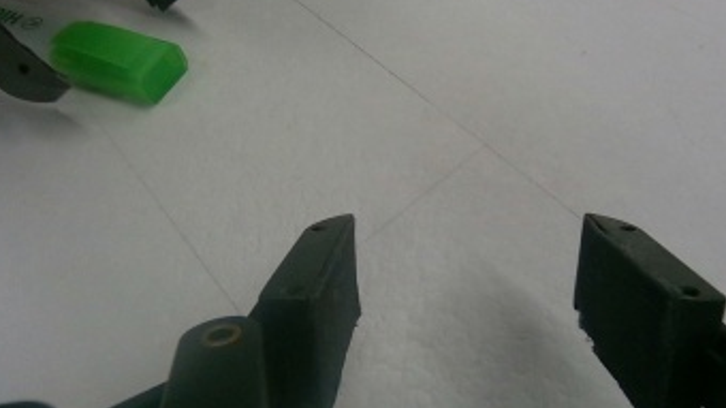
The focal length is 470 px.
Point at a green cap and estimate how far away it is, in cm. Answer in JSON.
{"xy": [129, 65], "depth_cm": 15.8}
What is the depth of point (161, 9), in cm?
18.5
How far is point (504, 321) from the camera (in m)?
0.127
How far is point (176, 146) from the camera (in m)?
0.158
